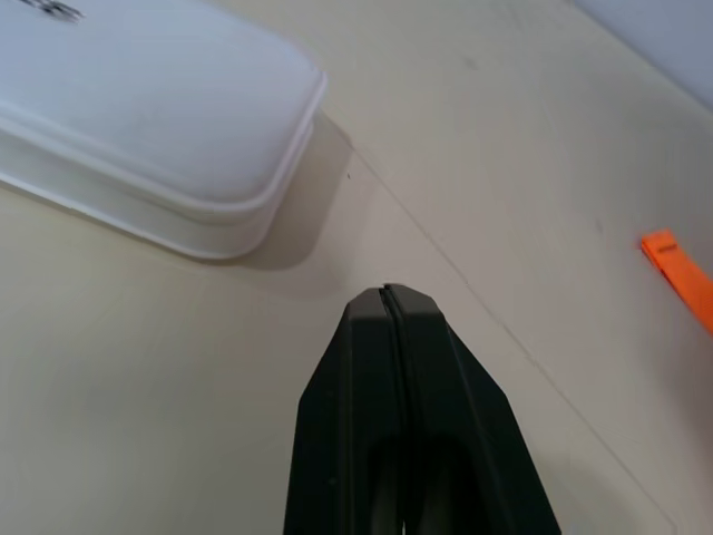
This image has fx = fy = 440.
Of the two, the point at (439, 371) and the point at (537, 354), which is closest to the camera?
Comparing the point at (439, 371) and the point at (537, 354), the smaller distance from the camera belongs to the point at (439, 371).
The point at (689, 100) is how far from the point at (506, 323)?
The point at (506, 323) and the point at (689, 100) are 35.8 cm apart.
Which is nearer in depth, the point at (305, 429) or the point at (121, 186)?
Checking the point at (305, 429) against the point at (121, 186), the one with less depth is the point at (305, 429).
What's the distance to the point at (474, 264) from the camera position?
The z-distance from the camera to the point at (474, 264) is 17.9 cm.
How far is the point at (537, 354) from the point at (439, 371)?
The direct distance between the point at (537, 354) and the point at (439, 371) works out to 11.4 cm.
